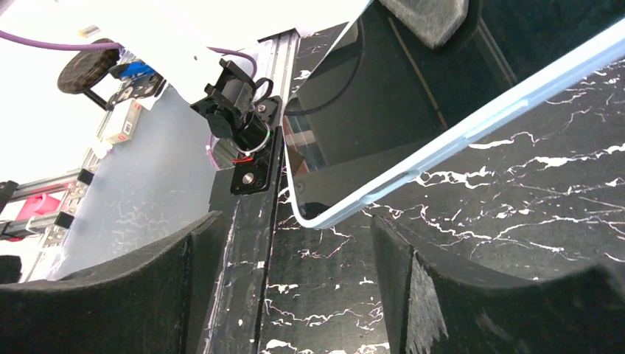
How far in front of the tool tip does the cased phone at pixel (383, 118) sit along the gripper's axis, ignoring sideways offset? 0.006 m from the fingertips.
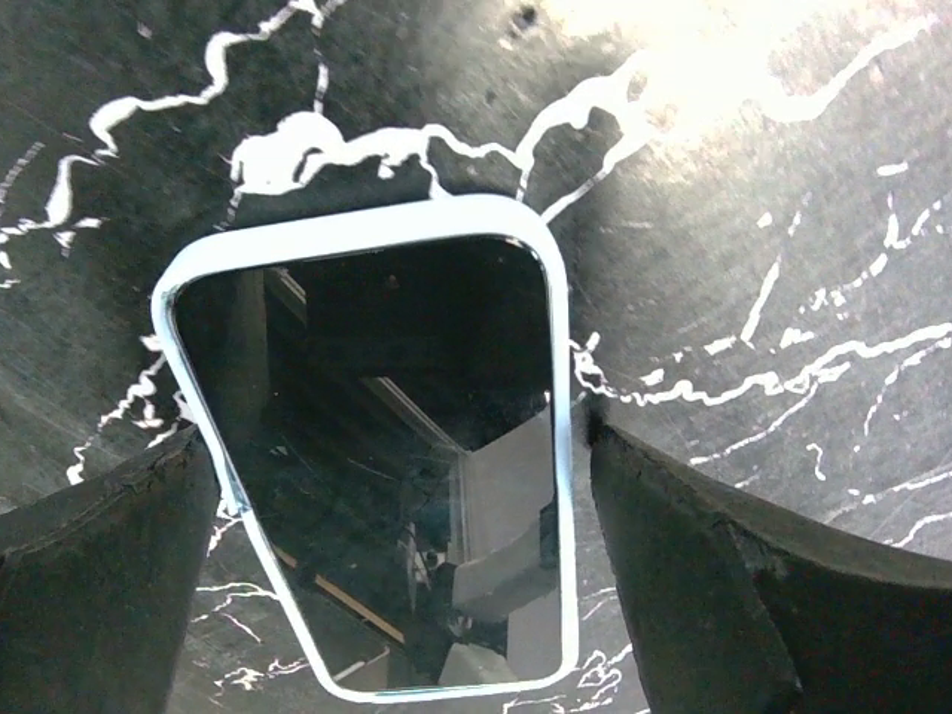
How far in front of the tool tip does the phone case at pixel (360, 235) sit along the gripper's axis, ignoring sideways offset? 0.011 m from the fingertips.
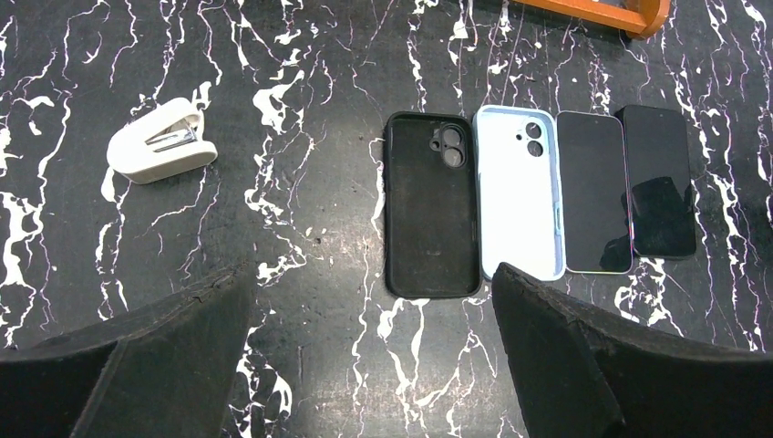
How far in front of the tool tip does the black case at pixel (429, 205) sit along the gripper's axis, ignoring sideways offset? 0.134 m from the fingertips.
